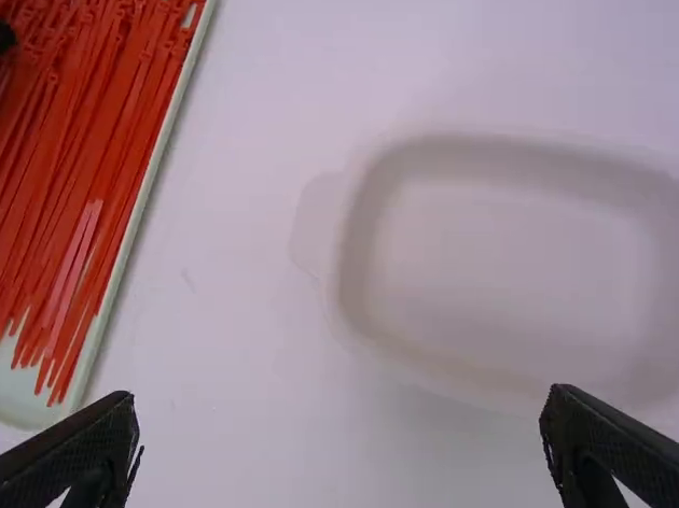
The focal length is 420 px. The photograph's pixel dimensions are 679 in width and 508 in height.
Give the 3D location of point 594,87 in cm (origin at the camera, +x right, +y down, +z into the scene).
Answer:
(16.3, -10.7, 26.9)

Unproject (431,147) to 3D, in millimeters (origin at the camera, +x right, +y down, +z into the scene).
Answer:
(54, -62, 248)

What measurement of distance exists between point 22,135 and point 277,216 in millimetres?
228

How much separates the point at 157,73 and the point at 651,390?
0.38 meters

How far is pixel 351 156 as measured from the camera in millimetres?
290

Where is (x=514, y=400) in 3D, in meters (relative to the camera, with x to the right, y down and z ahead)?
(0.086, 0.072, 0.206)

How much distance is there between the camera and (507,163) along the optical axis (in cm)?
24.9

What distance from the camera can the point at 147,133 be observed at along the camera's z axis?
316mm

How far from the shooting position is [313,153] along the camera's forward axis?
296 millimetres

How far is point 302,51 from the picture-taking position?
1.038ft

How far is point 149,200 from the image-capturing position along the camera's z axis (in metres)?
0.31

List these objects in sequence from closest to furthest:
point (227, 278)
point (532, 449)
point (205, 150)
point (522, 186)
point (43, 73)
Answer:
point (532, 449), point (522, 186), point (227, 278), point (205, 150), point (43, 73)

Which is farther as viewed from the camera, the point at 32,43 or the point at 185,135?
the point at 32,43

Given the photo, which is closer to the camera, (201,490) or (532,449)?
(532,449)

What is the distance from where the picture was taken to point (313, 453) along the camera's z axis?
9.93 inches

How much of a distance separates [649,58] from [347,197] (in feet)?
0.70

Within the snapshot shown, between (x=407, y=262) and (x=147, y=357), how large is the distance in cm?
18.7

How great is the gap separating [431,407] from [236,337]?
13.0 cm

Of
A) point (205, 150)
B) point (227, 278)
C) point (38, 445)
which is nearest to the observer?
point (38, 445)

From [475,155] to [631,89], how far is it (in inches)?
4.48

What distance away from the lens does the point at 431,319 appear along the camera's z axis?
25.4 centimetres

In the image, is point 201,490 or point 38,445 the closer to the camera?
point 38,445

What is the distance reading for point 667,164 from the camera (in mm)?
217
